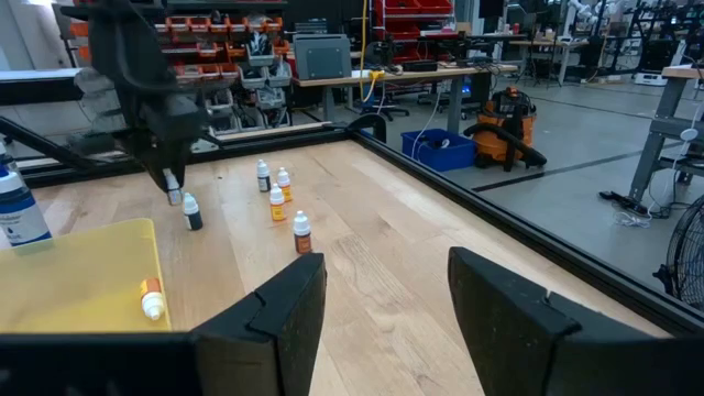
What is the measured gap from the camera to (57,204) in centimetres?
52.8

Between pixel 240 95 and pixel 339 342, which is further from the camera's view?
pixel 240 95

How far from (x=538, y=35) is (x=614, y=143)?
1.912m

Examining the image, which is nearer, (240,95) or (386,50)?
(240,95)

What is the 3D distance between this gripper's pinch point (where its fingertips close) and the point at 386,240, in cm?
30.8

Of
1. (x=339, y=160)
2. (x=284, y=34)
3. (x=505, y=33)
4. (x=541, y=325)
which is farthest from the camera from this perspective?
(x=505, y=33)

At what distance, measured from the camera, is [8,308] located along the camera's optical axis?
0.314 meters

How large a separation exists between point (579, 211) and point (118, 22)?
236.8 centimetres

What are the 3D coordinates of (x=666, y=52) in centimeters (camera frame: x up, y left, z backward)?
(175.2, -371.5, -420.1)

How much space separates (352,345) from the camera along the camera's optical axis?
27.3 cm

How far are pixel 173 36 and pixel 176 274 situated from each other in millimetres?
2083

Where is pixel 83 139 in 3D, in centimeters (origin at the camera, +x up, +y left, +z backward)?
(6.4, 28.7, -37.5)

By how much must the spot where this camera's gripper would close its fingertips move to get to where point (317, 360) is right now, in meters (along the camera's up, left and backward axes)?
(-0.099, 0.037, -0.152)

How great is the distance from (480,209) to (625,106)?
5.178 metres

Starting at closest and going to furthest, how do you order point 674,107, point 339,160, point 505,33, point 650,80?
1. point 339,160
2. point 674,107
3. point 505,33
4. point 650,80

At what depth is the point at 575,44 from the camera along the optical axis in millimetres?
4316

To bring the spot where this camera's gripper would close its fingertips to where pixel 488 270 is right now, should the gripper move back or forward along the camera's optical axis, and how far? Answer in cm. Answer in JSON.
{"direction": "back", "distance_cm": 2.2}

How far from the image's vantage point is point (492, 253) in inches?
15.08

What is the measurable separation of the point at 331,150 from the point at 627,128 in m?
4.019

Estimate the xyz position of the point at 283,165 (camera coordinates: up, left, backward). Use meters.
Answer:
(0.063, 0.129, -0.656)

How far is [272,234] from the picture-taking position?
0.433 m

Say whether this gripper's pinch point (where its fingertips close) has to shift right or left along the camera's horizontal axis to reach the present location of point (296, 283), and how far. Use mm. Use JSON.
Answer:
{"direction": "left", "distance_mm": 23}

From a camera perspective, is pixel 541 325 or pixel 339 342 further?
pixel 339 342

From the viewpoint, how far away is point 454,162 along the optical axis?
2.774 meters

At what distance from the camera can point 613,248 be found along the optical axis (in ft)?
5.724

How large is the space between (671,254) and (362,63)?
195.1cm

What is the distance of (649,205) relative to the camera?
2.107m
